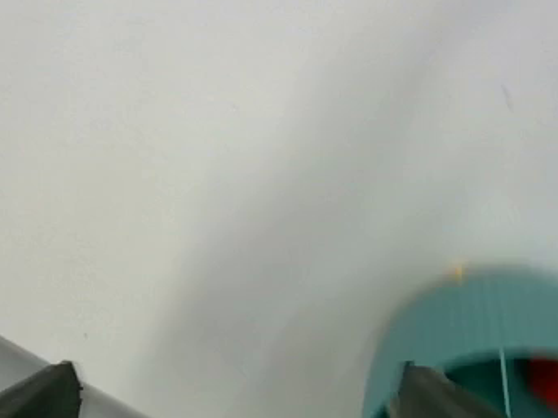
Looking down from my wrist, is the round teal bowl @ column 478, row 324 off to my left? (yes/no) No.
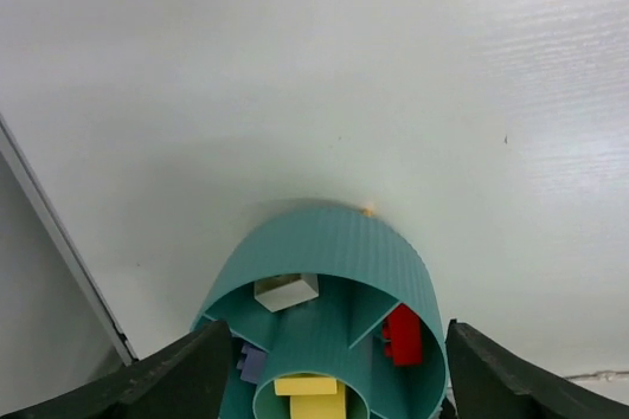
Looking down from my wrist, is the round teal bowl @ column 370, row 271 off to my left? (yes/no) No.
